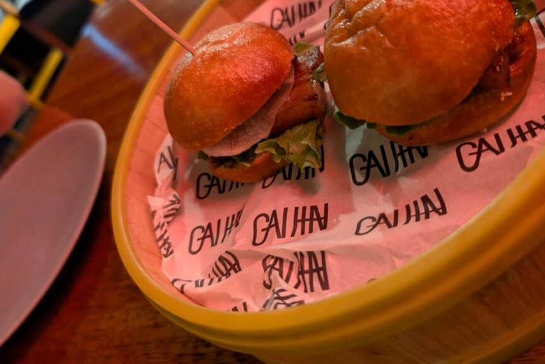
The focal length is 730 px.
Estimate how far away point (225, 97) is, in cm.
33.4
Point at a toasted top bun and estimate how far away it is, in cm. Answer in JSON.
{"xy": [414, 37], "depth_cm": 27.1}
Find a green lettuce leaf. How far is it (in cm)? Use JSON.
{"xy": [372, 125], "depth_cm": 30.8}
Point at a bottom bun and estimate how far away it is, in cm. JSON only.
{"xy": [478, 102], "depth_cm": 28.4}
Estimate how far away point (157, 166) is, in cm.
39.4
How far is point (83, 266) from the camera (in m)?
0.417
